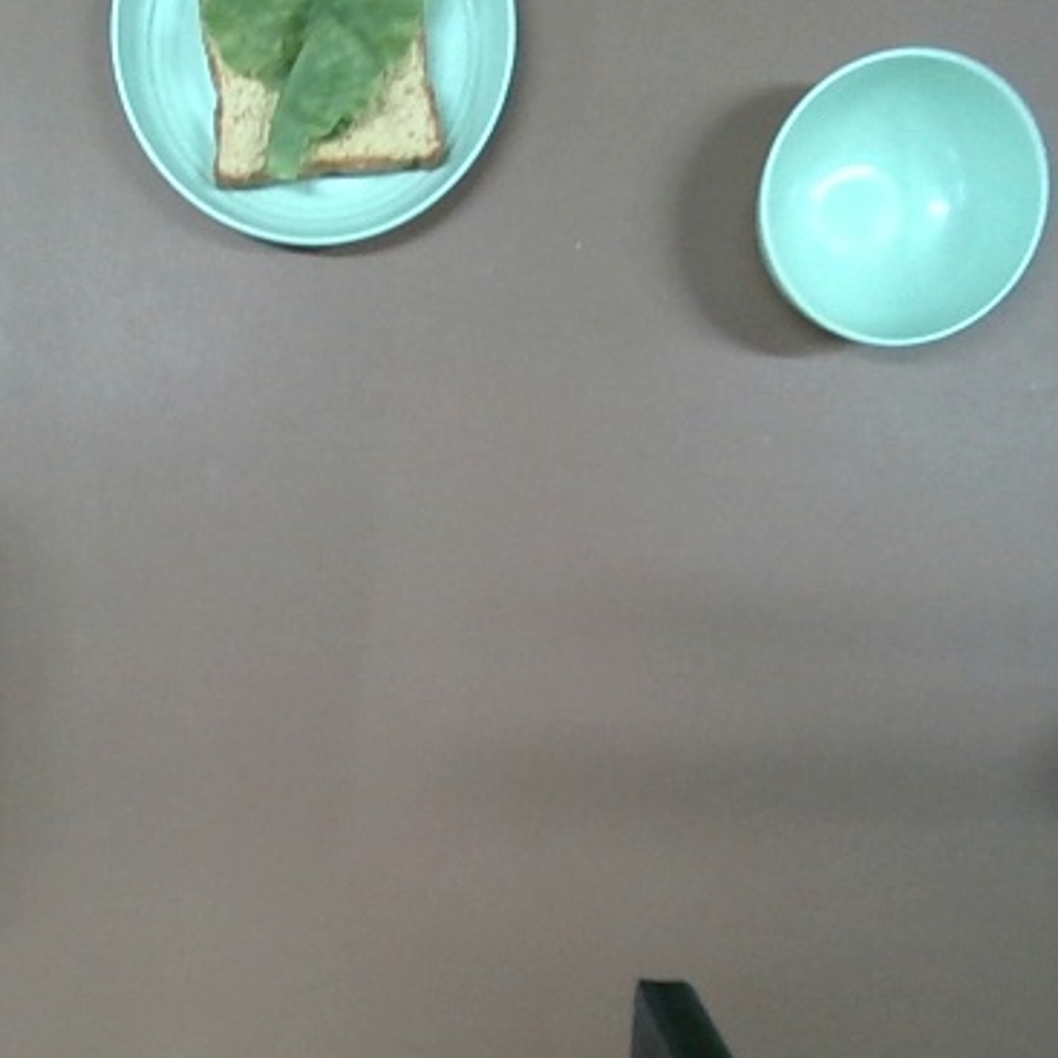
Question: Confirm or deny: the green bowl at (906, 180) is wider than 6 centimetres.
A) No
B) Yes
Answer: B

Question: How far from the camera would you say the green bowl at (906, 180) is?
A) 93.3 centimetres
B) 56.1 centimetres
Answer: B

